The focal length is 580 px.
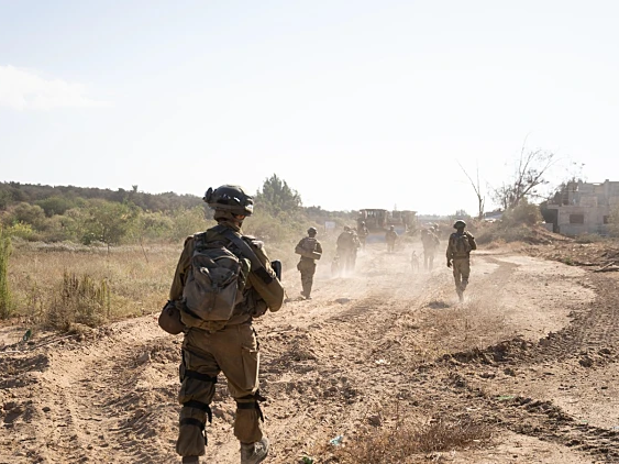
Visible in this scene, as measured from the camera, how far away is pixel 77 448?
4.82 meters

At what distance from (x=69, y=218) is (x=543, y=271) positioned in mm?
29209

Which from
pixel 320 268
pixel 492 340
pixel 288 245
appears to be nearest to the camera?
pixel 492 340

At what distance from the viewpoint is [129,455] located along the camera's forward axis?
4.66 m

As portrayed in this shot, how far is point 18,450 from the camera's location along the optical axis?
4.74 metres

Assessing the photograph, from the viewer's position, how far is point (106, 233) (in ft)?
86.9

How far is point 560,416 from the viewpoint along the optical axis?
5.39m

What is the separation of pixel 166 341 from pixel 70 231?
25592 mm

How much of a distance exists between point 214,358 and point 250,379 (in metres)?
0.28

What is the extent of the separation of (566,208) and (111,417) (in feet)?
164

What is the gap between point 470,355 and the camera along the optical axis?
778 centimetres

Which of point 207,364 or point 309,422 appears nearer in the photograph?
point 207,364

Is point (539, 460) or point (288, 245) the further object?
point (288, 245)

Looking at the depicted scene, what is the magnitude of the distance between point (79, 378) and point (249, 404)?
349 cm

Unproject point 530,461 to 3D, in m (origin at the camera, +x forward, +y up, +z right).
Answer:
(4.33, -1.72, 1.66)

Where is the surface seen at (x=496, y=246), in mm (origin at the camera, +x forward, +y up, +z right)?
(38721, -999, 12540)

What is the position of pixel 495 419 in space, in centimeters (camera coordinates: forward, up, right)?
(540, -175, 174)

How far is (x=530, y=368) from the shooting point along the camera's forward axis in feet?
24.0

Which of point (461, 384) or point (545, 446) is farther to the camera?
point (461, 384)

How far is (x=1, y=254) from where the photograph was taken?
9973mm

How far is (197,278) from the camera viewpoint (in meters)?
3.75

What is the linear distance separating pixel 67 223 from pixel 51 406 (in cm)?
3312

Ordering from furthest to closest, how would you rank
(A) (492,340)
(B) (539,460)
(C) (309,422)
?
(A) (492,340) > (C) (309,422) > (B) (539,460)
